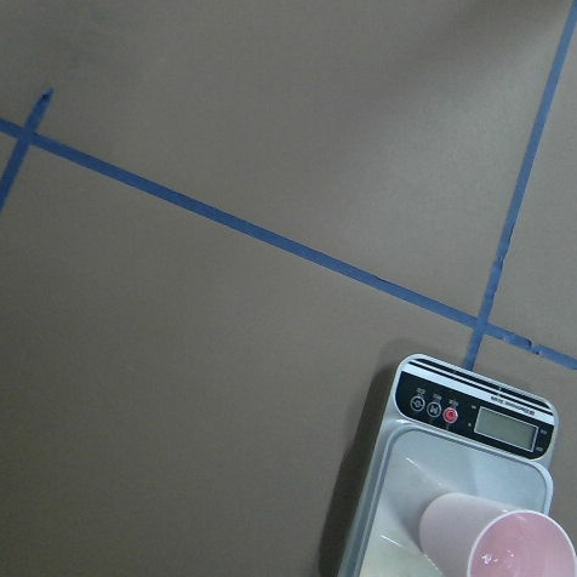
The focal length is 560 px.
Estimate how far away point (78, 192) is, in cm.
43.8
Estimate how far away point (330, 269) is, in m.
0.466
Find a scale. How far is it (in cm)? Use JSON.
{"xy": [460, 430], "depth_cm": 45.8}
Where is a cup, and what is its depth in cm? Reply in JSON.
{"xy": [470, 535], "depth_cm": 36.7}
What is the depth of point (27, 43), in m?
0.440
